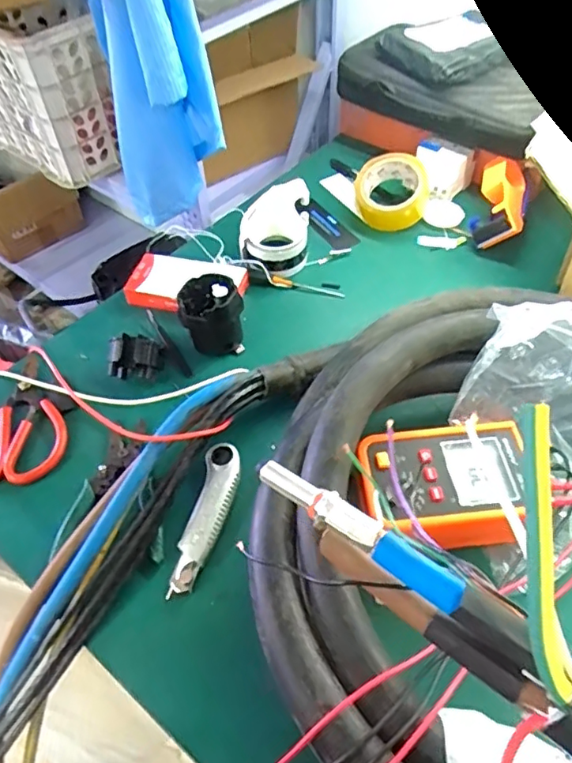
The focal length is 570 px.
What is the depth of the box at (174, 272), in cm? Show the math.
Opposite edges: (129, 277), (244, 294)
Actual size parallel to the image plane ~ 15.6 cm
Size in the image = sqrt((244 - 129)**2 + (294 - 277)**2) = 116 px
Distance = focal length * actual size / size in the image = 570 * 15.6 / 116 = 76.7 cm
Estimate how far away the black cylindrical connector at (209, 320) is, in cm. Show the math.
Opposite edges: (209, 274), (210, 357)
Actual size parallel to the image plane ~ 9.9 cm
Size in the image = sqrt((210 - 209)**2 + (357 - 274)**2) = 83 px
Distance = focal length * actual size / size in the image = 570 * 9.9 / 83 = 68.0 cm
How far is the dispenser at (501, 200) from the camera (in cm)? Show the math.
Opposite edges: (499, 156), (484, 250)
Actual size parallel to the image plane ~ 13.3 cm
Size in the image = sqrt((499 - 484)**2 + (250 - 156)**2) = 95 px
Distance = focal length * actual size / size in the image = 570 * 13.3 / 95 = 79.8 cm
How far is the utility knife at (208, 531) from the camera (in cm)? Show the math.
Opposite edges: (229, 443), (183, 594)
Actual size parallel to the image plane ~ 15.1 cm
Size in the image = sqrt((229 - 183)**2 + (594 - 443)**2) = 158 px
Distance = focal length * actual size / size in the image = 570 * 15.1 / 158 = 54.5 cm
